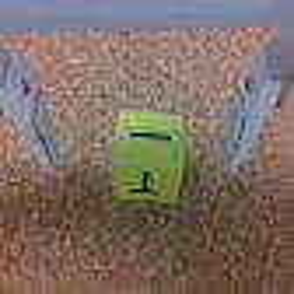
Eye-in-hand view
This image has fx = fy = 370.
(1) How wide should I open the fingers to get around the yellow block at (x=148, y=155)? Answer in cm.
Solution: Close to 3.3cm.
